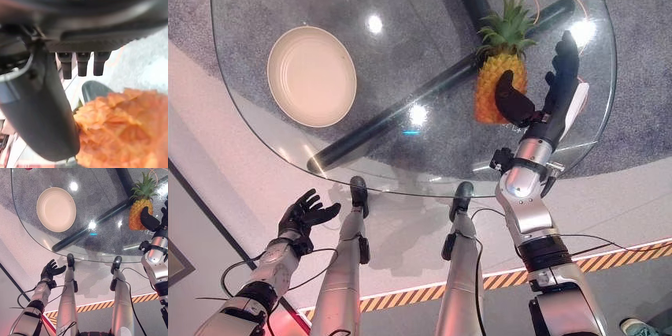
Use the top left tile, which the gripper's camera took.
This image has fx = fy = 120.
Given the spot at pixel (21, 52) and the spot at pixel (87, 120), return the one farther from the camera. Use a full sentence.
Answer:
Of the spot at pixel (21, 52) and the spot at pixel (87, 120), the more distant from the viewpoint is the spot at pixel (87, 120).
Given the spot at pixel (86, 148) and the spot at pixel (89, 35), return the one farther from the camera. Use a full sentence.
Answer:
Of the spot at pixel (86, 148) and the spot at pixel (89, 35), the more distant from the viewpoint is the spot at pixel (86, 148).
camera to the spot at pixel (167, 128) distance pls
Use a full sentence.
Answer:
Relative to the camera, the spot at pixel (167, 128) sits at a depth of 4.7 inches.
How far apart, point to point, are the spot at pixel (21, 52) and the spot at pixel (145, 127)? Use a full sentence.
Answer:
The direct distance between the spot at pixel (21, 52) and the spot at pixel (145, 127) works out to 4.2 inches.
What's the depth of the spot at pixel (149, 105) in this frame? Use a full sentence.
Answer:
The z-distance from the camera to the spot at pixel (149, 105) is 4.7 inches.
